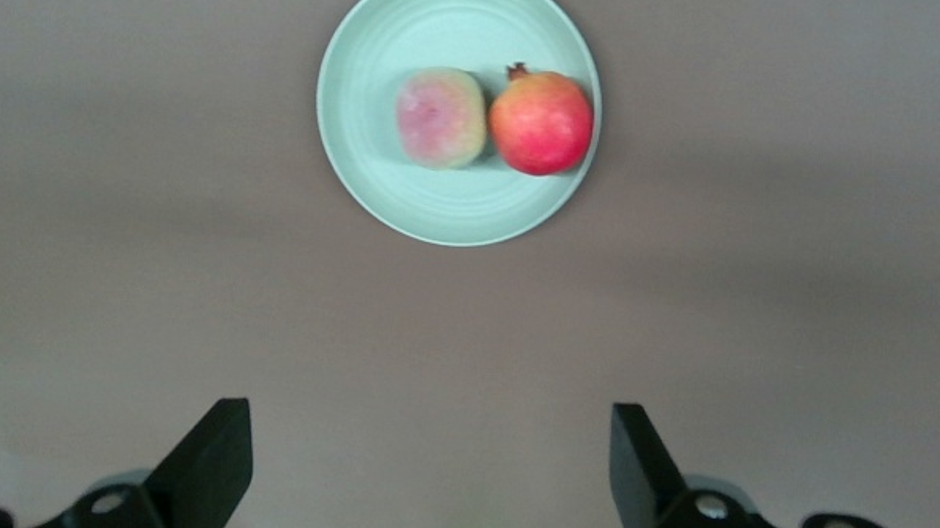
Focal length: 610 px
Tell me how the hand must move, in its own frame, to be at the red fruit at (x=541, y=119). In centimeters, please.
5.9 cm right, then 8.0 cm up, then 28.0 cm forward
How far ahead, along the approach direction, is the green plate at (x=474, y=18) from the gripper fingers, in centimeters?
34.2 cm
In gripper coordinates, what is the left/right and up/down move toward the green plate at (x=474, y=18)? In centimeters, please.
1.3 cm right, then 16.1 cm up
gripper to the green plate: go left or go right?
right
